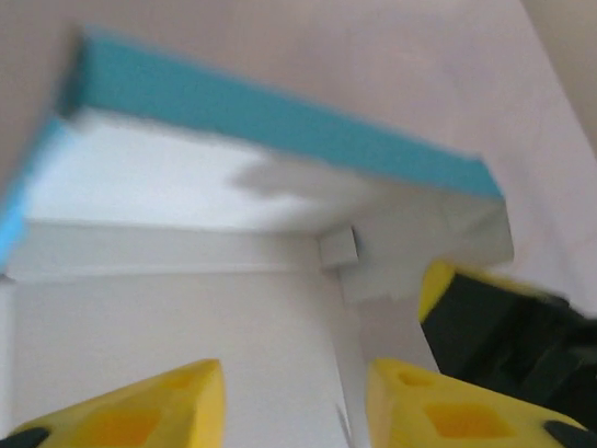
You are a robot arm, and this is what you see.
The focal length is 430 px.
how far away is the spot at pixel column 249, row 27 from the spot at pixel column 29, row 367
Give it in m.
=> Approximately 0.296 meters.
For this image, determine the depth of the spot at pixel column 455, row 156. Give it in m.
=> Approximately 0.199 meters.
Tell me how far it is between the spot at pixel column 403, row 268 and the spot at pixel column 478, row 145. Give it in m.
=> Approximately 0.234 meters.
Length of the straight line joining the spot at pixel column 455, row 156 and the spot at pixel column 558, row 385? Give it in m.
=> Approximately 0.101 meters.
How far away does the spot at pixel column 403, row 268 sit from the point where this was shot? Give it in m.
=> Approximately 0.273 meters.
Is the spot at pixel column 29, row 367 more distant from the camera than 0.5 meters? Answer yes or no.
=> No.
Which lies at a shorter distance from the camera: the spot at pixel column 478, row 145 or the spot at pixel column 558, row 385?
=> The spot at pixel column 558, row 385.
